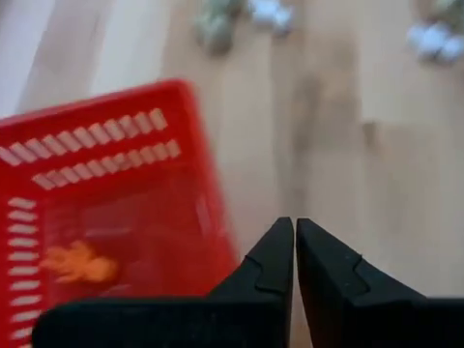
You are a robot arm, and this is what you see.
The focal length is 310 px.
1. How wide should I open the fingers to get around the orange trinket @ 75,263? Tell me briefly.
2.1 centimeters, roughly.
2. Quick one: depth of the orange trinket @ 75,263? Tell me briefly.
15.9 centimeters.
3. Report the longest visible dimension of the orange trinket @ 75,263. Answer in a sentence.
That's around 3.9 centimeters.
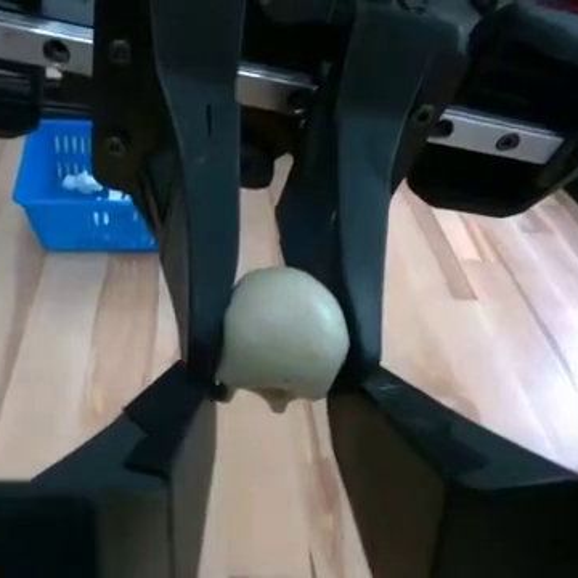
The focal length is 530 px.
4. How wide should I open the fingers to get around the pale skull @ 283,334? Tell me briefly.
2.1 centimeters, roughly.
5. Quick one: depth of the pale skull @ 283,334? Tell me briefly.
8.4 centimeters.
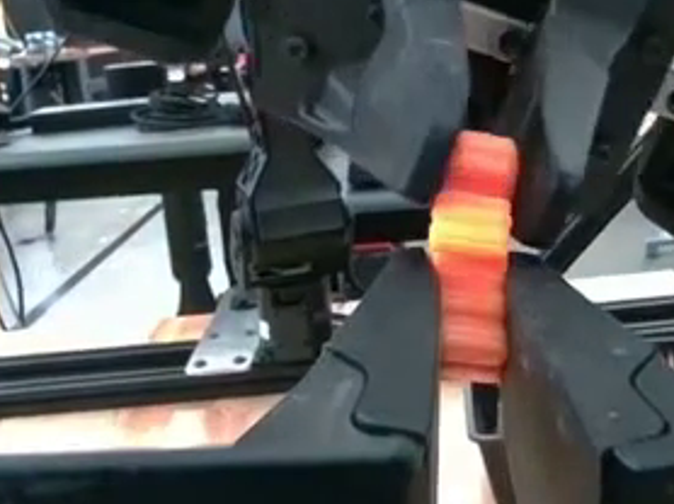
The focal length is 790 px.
6. How wide should I open the fingers to get around the trinket @ 469,233? Tell me briefly.
1.0 centimeters, roughly.
7. Quick one: depth of the trinket @ 469,233? Tell me briefly.
10.1 centimeters.
